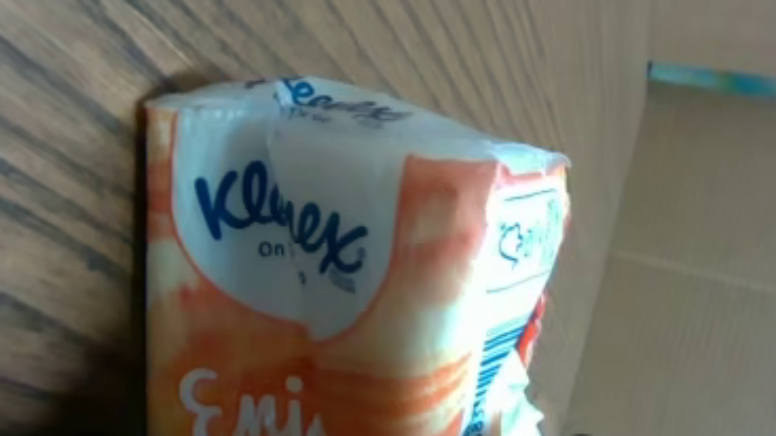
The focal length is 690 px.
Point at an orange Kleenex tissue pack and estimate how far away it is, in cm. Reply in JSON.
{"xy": [358, 225], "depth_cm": 7.6}
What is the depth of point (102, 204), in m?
0.088
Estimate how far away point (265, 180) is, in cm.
8.1
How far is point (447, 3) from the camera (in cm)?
17.8
